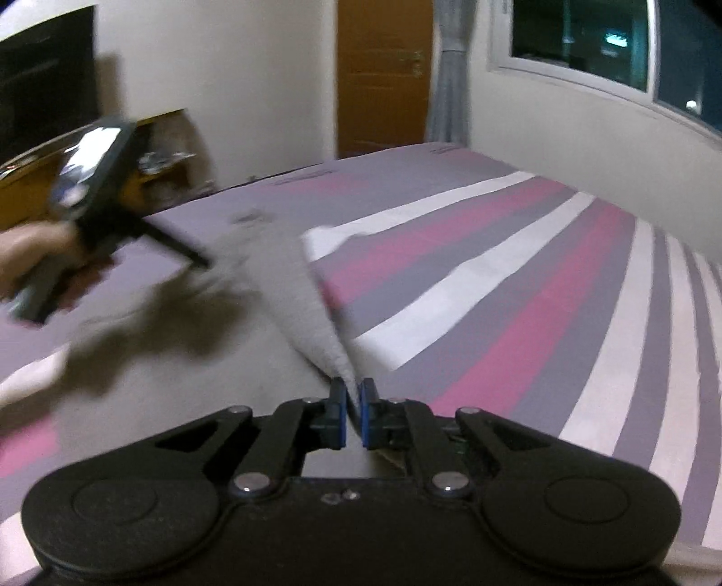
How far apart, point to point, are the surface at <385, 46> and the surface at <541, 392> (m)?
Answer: 2.03 m
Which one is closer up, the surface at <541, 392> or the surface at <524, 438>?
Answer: The surface at <524, 438>
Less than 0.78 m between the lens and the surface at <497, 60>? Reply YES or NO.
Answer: NO
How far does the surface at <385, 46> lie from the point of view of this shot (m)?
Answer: 1.56 m
